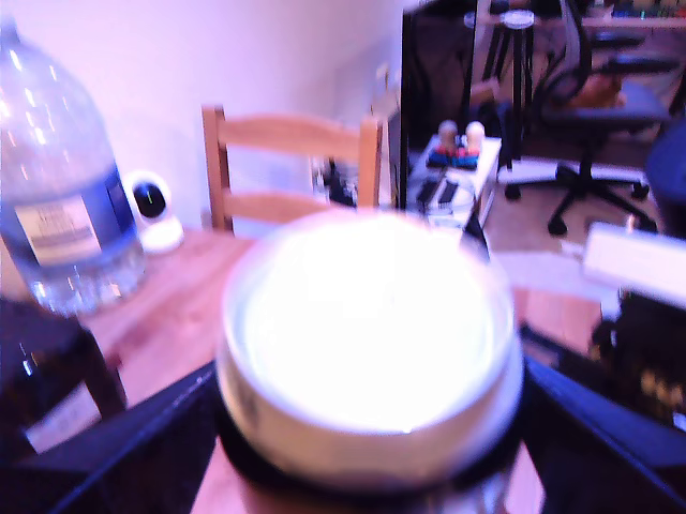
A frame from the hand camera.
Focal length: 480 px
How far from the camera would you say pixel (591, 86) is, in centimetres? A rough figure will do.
186 centimetres
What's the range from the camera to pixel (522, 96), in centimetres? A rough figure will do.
259 centimetres
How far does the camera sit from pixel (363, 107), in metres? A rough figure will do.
1.70 metres
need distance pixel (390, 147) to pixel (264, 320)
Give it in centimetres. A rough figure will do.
143 centimetres
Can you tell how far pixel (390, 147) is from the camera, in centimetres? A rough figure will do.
147 centimetres
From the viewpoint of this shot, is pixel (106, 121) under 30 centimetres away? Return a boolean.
false
